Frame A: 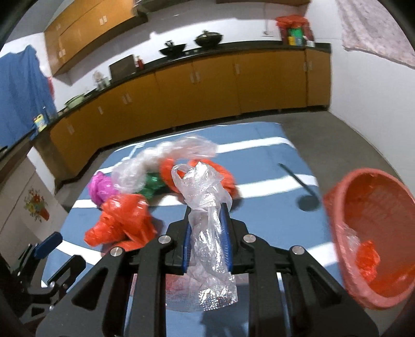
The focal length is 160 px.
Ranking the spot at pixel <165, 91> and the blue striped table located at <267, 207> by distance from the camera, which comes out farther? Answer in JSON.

{"result": "spot at pixel <165, 91>"}

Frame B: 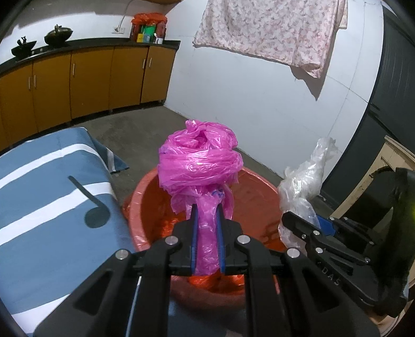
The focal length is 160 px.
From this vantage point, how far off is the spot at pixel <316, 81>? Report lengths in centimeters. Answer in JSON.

{"result_cm": 82}

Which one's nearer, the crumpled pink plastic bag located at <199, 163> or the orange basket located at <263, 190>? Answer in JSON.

{"result": "crumpled pink plastic bag"}

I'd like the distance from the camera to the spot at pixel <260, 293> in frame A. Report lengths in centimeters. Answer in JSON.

{"result_cm": 4}

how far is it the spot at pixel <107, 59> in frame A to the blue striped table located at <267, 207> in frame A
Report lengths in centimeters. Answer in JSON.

{"result_cm": 252}

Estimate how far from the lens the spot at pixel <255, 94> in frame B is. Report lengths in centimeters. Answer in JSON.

{"result_cm": 117}

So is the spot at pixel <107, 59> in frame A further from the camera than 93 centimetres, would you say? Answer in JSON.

{"result": true}

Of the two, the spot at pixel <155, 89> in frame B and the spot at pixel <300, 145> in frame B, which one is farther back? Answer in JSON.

{"result": "spot at pixel <155, 89> in frame B"}

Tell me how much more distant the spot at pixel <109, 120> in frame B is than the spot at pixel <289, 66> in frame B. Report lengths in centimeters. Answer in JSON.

{"result_cm": 41}

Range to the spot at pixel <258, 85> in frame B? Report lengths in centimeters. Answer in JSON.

{"result_cm": 112}

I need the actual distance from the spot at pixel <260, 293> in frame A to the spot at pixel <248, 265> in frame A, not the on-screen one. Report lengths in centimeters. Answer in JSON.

{"result_cm": 2}

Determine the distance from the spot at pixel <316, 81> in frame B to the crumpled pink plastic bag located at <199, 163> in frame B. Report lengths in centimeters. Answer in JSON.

{"result_cm": 122}

